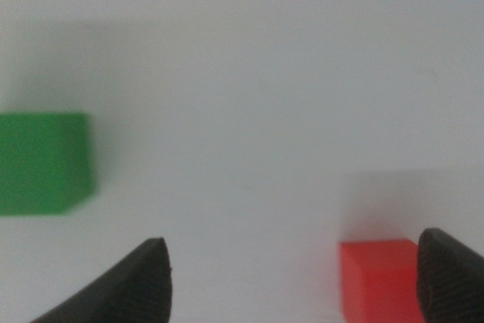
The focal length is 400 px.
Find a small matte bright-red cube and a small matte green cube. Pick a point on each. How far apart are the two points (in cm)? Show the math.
Small matte bright-red cube: at (377, 261), depth: about 23.8 cm
Small matte green cube: at (45, 165), depth: about 20.4 cm
Gap across the image: about 18.3 cm
Depth gap = 23.8 - 20.4 = 3.4 cm
Distance = sqrt(gap across the image^2 + depth gap^2) = sqrt(18.3^2 + 3.4^2) = 18.6 cm
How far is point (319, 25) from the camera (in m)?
0.261
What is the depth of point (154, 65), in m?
0.253
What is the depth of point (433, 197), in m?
0.282
